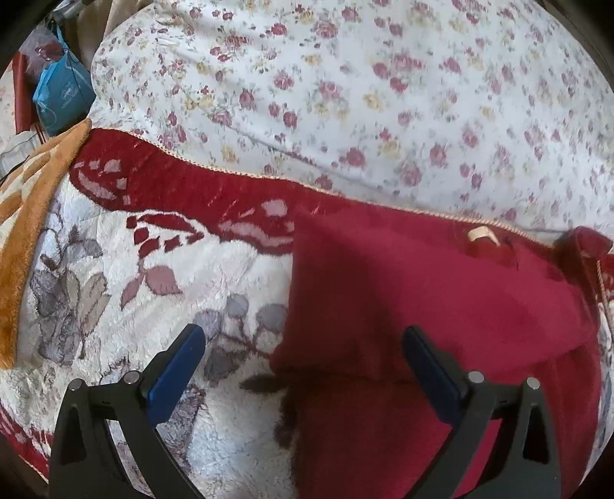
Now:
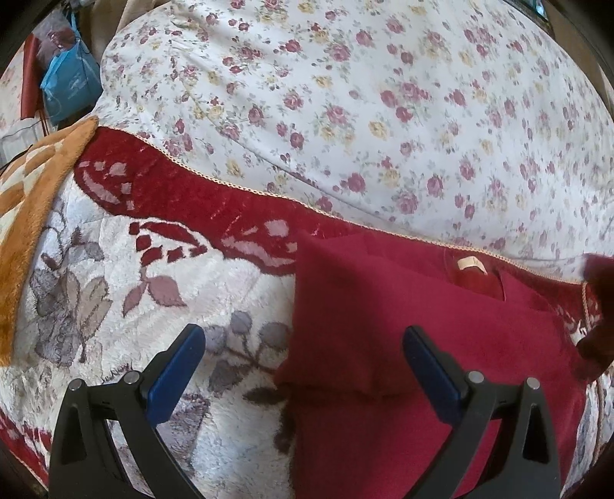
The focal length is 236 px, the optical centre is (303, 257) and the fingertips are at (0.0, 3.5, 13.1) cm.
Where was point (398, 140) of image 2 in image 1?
[395, 111]
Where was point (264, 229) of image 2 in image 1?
[261, 210]
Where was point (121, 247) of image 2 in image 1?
[119, 241]
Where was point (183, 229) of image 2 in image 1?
[180, 218]
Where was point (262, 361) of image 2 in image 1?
[260, 346]
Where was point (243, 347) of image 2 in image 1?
[239, 331]
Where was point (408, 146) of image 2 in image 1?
[405, 116]
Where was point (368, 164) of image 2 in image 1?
[365, 137]
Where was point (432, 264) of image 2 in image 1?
[441, 237]
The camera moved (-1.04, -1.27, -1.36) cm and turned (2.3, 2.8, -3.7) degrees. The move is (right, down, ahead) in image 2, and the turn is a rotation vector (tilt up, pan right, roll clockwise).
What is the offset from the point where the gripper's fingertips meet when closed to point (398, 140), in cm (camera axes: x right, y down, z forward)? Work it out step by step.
Match in image 1: (395, 111)
Lens distortion: too large to triangulate
Depth by eye ≈ 26.6 cm
Right of the camera ≈ 12.5 cm
Down from the camera ≈ -15.4 cm
Offset = (right, down, depth) − fingertips = (12.5, -15.4, 26.6) − (0.0, 3.5, 13.1) = (12.5, -18.9, 13.5) cm
Would closing now pinch that exact spot? no
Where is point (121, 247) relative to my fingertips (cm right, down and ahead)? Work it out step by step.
Match in image 1: (119, 241)
Lens distortion: too large to triangulate
Depth by eye ≈ 22.6 cm
Right of the camera ≈ -22.4 cm
Down from the camera ≈ -1.2 cm
Offset = (right, down, depth) − fingertips = (-22.4, -1.2, 22.6) − (0.0, 3.5, 13.1) = (-22.4, -4.7, 9.5) cm
Would closing now pinch that exact spot? no
